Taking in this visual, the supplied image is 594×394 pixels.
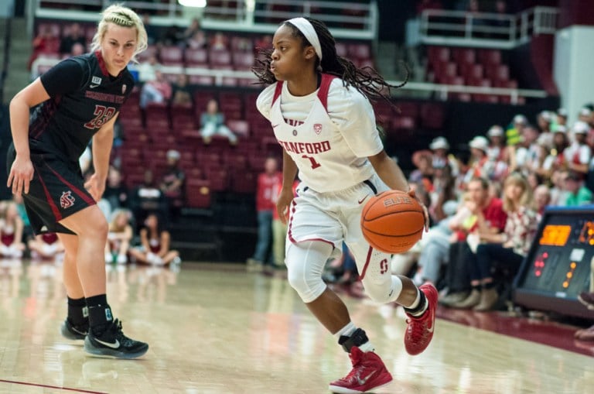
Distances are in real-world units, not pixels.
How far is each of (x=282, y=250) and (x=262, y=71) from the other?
1042cm

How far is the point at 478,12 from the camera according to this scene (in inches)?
854

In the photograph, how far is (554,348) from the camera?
636 cm

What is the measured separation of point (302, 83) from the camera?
4418 mm

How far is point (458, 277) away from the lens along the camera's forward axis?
30.4ft

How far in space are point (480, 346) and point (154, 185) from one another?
9.78 m

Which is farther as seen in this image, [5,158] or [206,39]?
[206,39]

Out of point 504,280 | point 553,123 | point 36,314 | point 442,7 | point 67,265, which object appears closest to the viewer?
point 67,265

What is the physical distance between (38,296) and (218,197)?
8.28m

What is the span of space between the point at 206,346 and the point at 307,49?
211cm

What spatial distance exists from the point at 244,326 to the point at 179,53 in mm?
13725

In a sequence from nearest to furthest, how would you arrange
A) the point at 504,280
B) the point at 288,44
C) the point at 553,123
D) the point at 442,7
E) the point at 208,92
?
1. the point at 288,44
2. the point at 504,280
3. the point at 553,123
4. the point at 208,92
5. the point at 442,7

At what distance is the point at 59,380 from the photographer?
4168 mm

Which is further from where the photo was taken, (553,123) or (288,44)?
(553,123)

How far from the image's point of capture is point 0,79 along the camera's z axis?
18828mm

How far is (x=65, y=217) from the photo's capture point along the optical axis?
491cm

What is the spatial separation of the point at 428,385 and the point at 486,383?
1.17 feet

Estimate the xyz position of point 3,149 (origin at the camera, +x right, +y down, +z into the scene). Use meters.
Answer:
(-5.23, -0.85, 16.48)

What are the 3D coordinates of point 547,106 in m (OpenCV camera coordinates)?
(4.94, -1.79, 18.30)

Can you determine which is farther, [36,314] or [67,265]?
[36,314]

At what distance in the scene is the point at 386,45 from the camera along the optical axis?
22266 millimetres

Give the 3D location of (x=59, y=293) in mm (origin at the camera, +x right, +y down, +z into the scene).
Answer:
(-2190, 890, 8523)

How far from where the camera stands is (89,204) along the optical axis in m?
4.93
